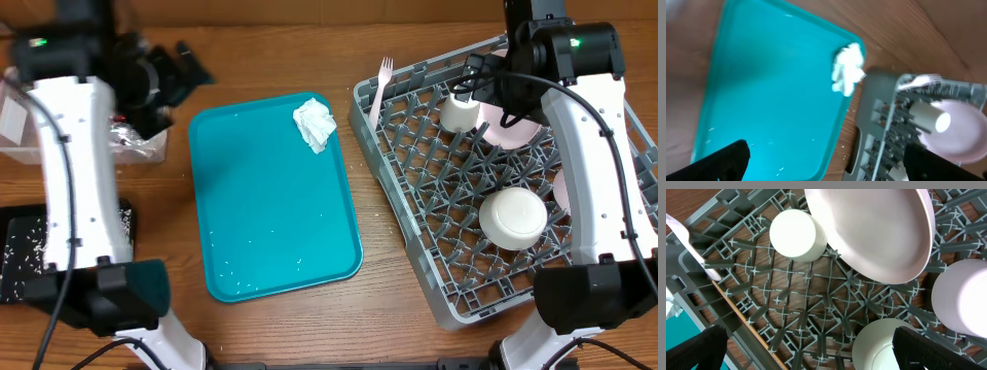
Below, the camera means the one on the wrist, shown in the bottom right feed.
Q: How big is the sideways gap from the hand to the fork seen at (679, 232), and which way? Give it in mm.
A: 179 millimetres to the left, more or less.
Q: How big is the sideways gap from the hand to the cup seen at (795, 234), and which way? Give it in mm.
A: 18 millimetres to the left, more or less.
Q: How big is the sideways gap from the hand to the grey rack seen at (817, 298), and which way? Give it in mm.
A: 13 millimetres to the right, more or less.
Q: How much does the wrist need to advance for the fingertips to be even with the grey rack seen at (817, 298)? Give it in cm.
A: 21.7 centimetres from the fingertips.
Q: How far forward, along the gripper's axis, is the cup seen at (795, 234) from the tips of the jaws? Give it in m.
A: 0.137 metres in the pointing direction.
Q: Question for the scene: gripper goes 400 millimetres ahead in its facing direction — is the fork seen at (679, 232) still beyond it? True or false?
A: False
